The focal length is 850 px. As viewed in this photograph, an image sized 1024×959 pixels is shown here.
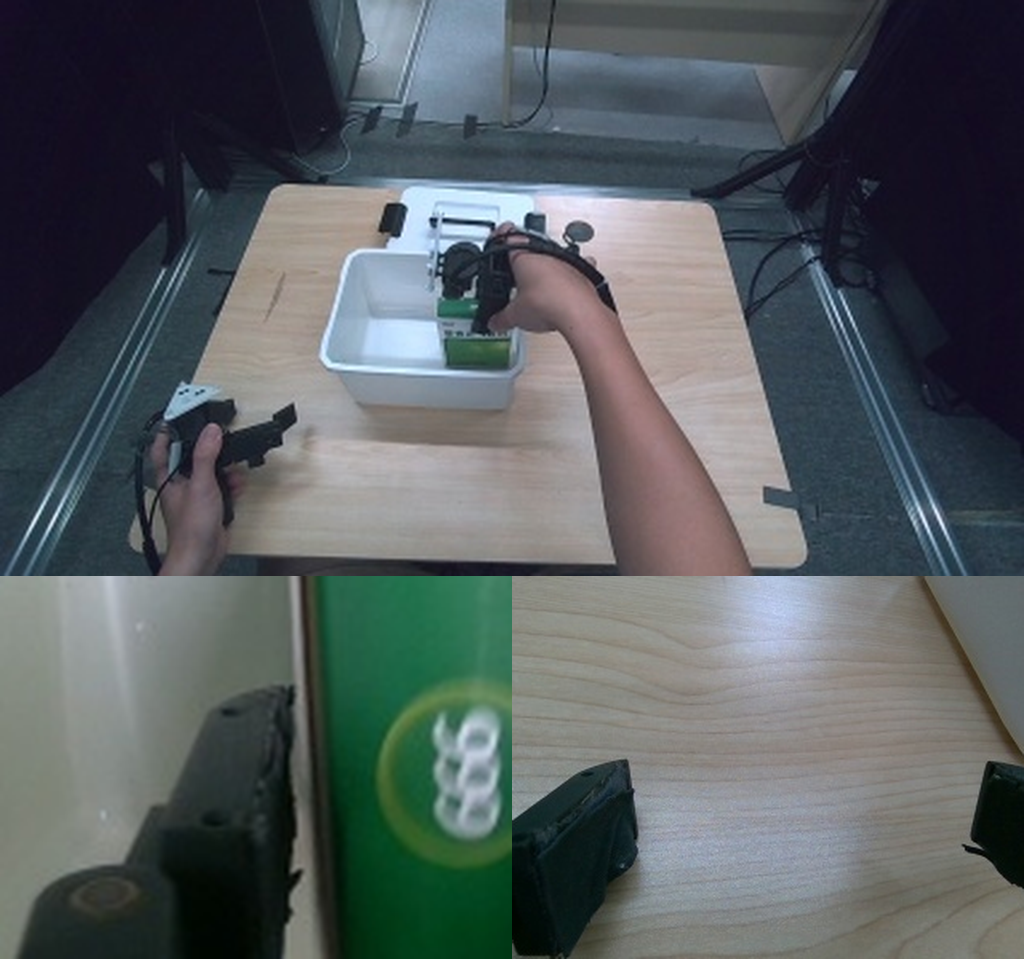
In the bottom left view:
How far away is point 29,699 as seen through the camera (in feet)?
0.731

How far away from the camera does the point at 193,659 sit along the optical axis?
0.718 ft

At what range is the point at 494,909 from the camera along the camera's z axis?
81 millimetres

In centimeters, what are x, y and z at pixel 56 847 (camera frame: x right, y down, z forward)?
(-5.1, 2.0, 23.2)

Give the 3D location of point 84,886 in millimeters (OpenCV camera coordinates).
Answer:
(-14, 10, 74)

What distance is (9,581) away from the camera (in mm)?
215

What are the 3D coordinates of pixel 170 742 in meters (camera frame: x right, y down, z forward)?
(-0.021, -0.007, 0.224)

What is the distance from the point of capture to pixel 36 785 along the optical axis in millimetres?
228

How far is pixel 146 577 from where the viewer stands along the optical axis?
8.44 inches

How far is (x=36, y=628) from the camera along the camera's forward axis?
218mm

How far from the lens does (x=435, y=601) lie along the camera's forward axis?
0.241 feet

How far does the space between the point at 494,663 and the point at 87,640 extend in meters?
0.159

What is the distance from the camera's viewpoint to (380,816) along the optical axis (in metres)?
0.080
